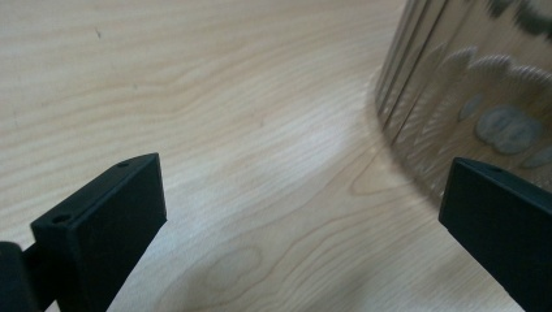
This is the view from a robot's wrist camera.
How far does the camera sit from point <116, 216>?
6.6 centimetres.
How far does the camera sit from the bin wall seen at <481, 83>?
10.0 centimetres.
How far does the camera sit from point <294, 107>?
17.1 centimetres.
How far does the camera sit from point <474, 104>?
10.5 centimetres.
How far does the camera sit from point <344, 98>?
17.9 centimetres.
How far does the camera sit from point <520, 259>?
6.5 centimetres.
